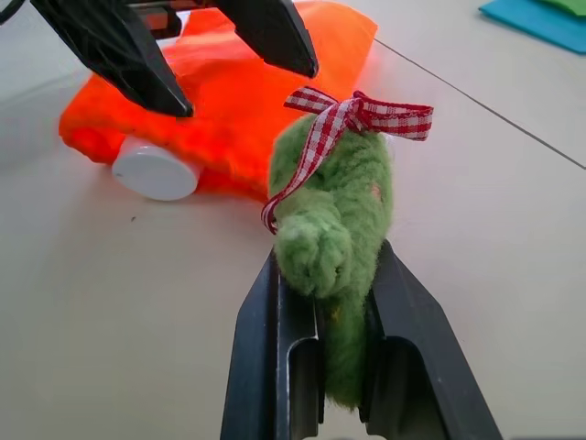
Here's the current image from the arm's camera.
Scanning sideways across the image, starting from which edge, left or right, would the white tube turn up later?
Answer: right
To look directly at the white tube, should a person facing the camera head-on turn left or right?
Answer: right
